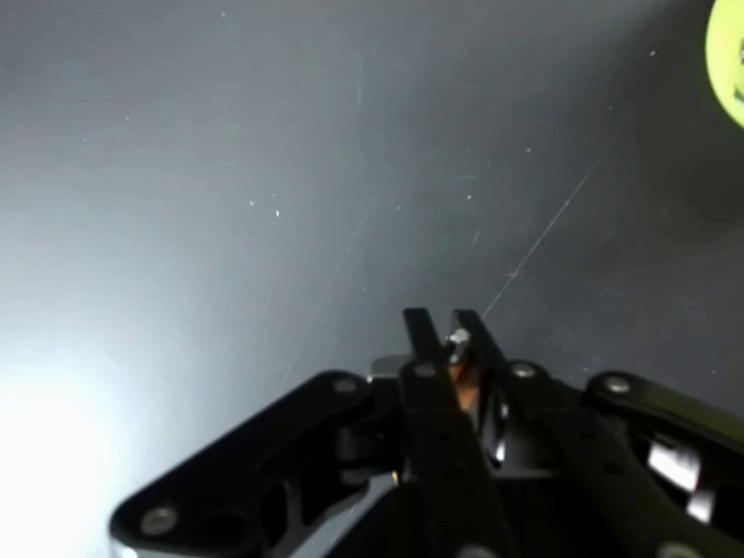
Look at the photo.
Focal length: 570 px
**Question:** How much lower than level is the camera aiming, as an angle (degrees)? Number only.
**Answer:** 68

